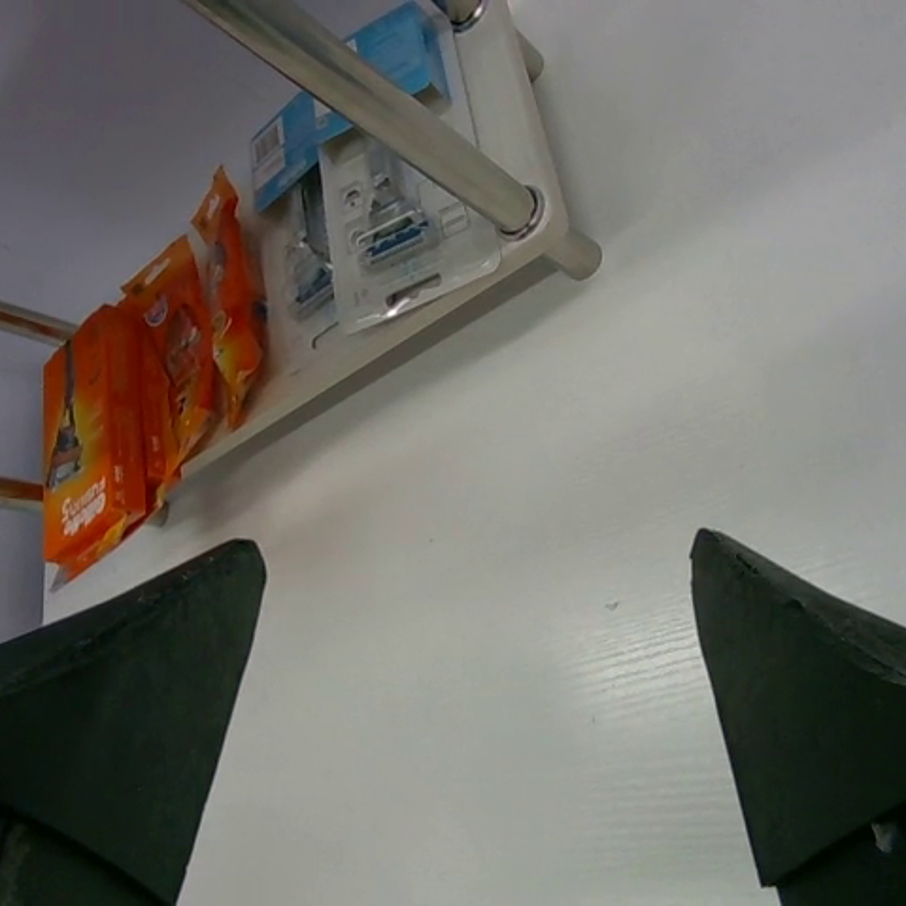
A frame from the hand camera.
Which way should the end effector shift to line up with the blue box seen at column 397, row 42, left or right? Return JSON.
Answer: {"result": "left"}
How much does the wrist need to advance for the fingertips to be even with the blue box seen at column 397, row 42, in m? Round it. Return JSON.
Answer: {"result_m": 0.38}
